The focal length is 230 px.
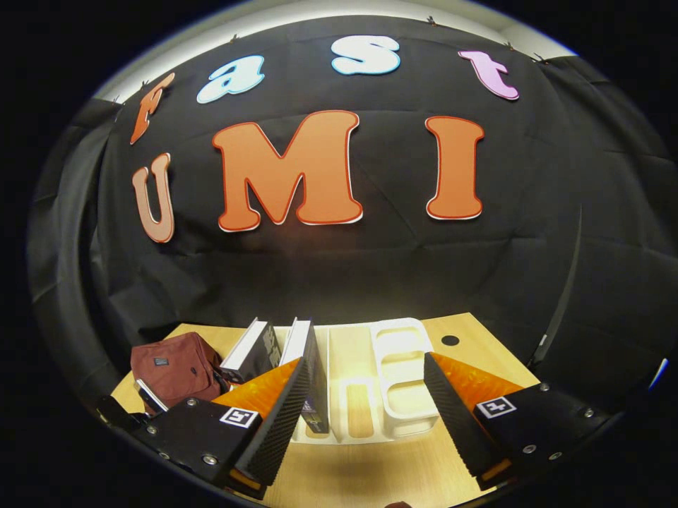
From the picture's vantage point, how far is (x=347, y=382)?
441 millimetres

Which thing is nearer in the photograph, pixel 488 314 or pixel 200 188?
pixel 200 188

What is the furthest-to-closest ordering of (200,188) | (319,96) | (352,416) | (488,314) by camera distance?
(488,314) → (200,188) → (319,96) → (352,416)

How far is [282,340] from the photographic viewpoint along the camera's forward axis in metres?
0.423

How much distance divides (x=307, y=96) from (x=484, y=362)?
0.867 metres

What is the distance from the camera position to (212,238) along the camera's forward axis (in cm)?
56.3

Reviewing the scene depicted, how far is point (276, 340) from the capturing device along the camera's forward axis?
1.339ft

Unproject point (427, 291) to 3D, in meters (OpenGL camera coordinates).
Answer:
(0.258, -0.123, -0.617)

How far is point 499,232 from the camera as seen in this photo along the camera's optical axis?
0.529m

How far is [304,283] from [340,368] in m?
0.276

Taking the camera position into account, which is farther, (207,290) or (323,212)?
(207,290)

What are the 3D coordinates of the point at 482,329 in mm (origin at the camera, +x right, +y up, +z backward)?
(434, -263, -555)

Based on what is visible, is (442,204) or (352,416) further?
(442,204)

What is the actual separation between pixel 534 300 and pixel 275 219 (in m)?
0.950

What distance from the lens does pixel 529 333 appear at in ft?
2.159

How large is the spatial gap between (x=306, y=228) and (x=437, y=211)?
0.325 meters

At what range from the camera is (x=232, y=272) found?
61.4 centimetres

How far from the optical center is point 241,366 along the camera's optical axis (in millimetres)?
255

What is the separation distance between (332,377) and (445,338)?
0.348 metres

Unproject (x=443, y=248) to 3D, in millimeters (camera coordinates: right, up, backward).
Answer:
(278, 19, -555)

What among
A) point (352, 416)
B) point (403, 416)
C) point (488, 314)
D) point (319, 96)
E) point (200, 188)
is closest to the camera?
point (403, 416)

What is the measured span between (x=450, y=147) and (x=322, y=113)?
31.9cm

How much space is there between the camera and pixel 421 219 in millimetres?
524
